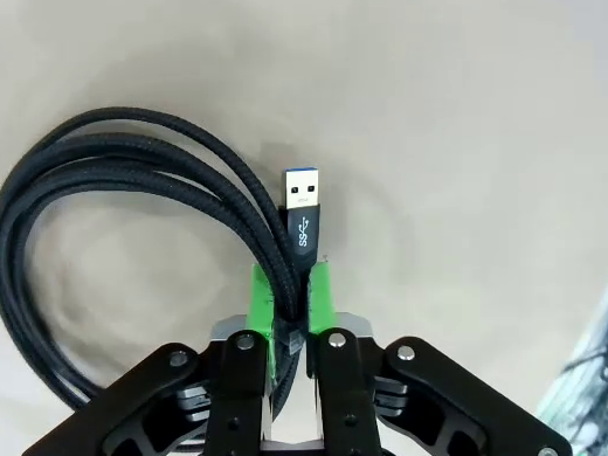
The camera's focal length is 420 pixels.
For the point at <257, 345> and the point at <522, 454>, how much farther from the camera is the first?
1.4 in.
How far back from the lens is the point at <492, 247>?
6.9 in.
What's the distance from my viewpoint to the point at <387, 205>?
6.4 in.
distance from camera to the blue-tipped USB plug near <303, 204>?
5.5 in.
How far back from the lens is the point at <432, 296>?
7.3 in.
